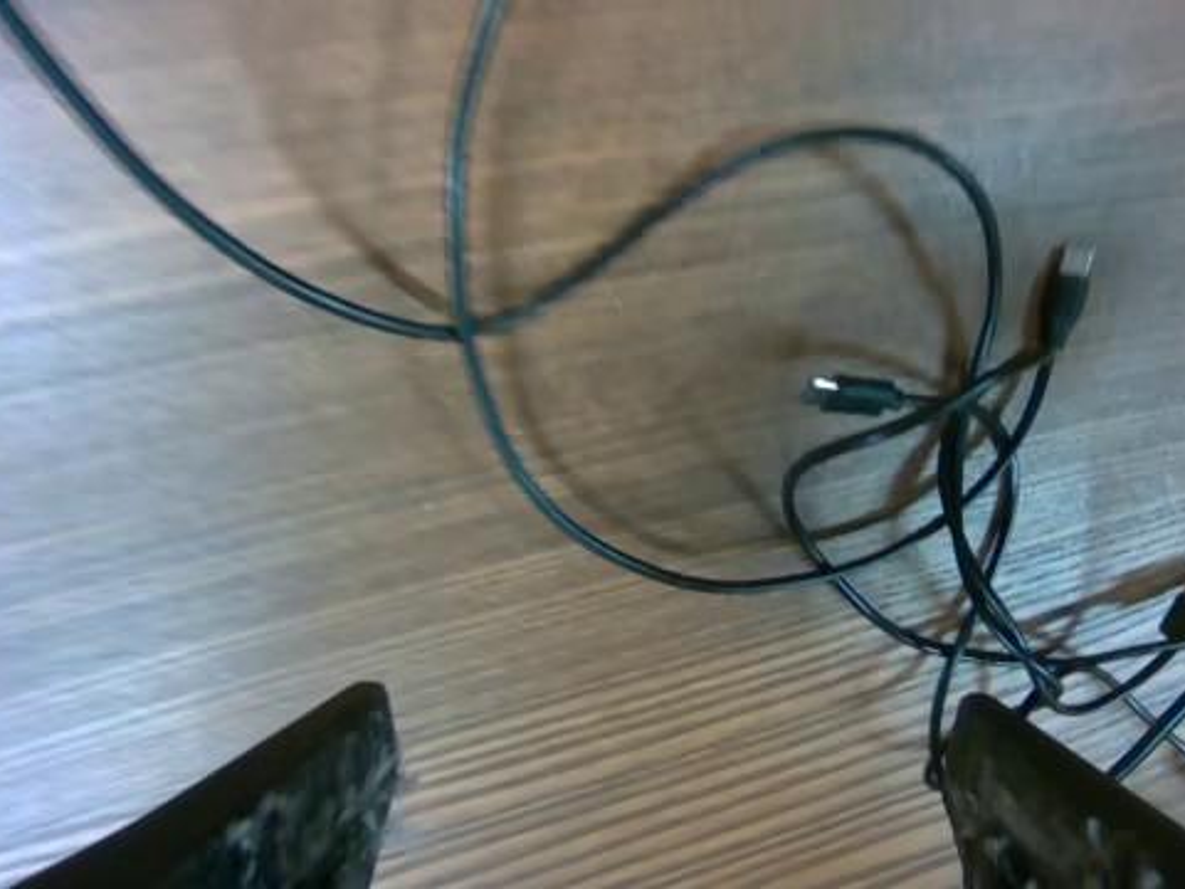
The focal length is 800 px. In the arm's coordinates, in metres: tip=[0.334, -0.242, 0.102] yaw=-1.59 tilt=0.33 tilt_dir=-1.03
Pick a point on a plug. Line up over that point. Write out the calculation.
Plug: pixel (1062, 300)
Spot straight below the gripper: (552, 461)
Gap right in the image ≈ 0.143 m
Gap up in the image ≈ 0.037 m
Image right, in the arm's axes = (cos(yaw), sin(yaw)) = (cos(-1.59), sin(-1.59)) = (-0.019, -1.000)
Image up, in the arm's axes = (-sin(yaw), cos(yaw)) = (1.000, -0.019)
Move = gap right * image right + gap up * image up = 0.143 * (-0.019, -1.000) + 0.037 * (1.000, -0.019) = (0.034, -0.144) m
Target = tip + move = (0.334, -0.242) + (0.034, -0.144) = (0.368, -0.386) m
Length of the move = sqrt(0.034^2 + (-0.144)^2) = 0.148 m
Lined up already (within 0.02 m)? 0.148 >= 0.02, so no
